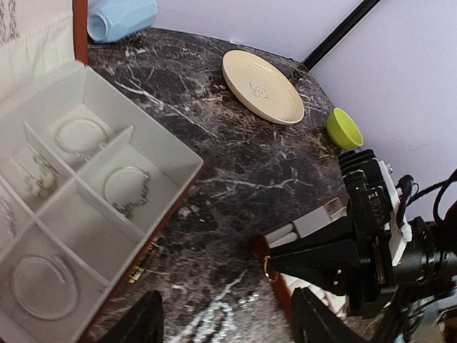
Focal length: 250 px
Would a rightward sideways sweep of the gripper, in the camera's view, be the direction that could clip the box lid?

no

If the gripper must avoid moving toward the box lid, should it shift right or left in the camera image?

right

